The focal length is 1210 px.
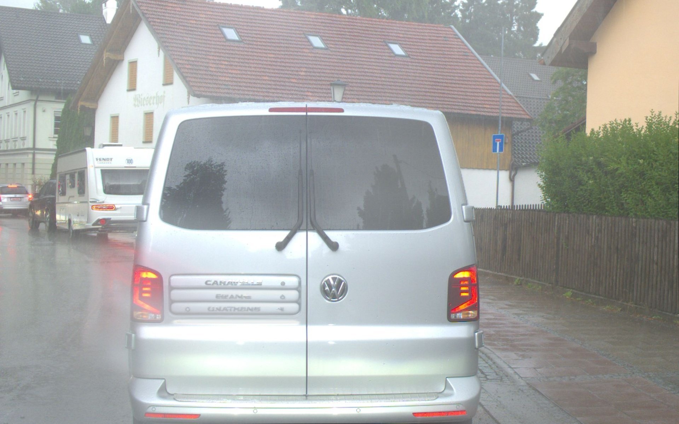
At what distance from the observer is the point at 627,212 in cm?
1488

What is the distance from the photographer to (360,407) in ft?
19.3

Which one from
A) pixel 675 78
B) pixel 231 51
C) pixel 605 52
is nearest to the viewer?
pixel 675 78

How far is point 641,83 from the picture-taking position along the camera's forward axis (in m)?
21.1

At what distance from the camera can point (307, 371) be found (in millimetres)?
5870

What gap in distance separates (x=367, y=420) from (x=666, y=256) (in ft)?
27.1

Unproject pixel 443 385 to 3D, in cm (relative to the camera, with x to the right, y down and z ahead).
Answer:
(52, 86, 591)

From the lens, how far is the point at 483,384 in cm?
583

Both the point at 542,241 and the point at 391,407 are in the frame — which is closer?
the point at 391,407

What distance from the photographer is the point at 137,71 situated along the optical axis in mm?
52805

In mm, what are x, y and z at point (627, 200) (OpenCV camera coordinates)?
(3563, -91, 14877)

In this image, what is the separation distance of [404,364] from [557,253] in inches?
445

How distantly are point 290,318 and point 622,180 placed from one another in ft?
32.9

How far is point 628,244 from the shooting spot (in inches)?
568

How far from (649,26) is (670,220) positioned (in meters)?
8.11

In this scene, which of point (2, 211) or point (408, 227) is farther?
point (2, 211)

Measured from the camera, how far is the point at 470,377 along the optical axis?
233 inches

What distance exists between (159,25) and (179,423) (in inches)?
1723

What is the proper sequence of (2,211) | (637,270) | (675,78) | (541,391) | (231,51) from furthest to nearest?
(2,211) > (231,51) > (675,78) > (637,270) > (541,391)

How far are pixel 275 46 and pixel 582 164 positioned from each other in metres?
34.7

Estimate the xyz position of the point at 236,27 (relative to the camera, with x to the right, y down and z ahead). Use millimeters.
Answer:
(-4150, -7406, 50037)

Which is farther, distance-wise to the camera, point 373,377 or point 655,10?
point 655,10

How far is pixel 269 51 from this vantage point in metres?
49.0
